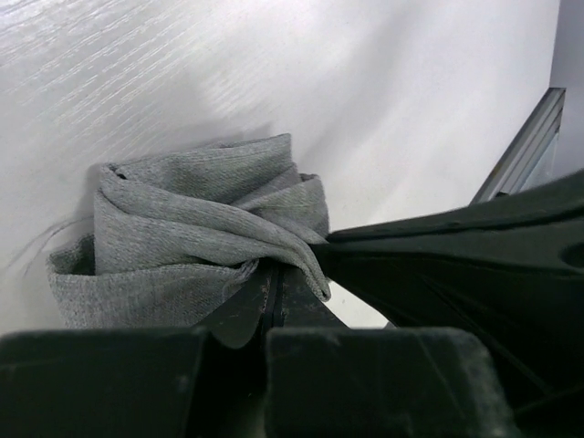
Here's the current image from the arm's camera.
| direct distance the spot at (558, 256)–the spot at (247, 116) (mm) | 115 |
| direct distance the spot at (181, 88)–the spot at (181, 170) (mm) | 29 |
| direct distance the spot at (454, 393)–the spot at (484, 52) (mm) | 335 |
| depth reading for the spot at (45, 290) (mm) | 112 |
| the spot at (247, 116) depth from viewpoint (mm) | 146 |
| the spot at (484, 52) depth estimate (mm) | 290 |
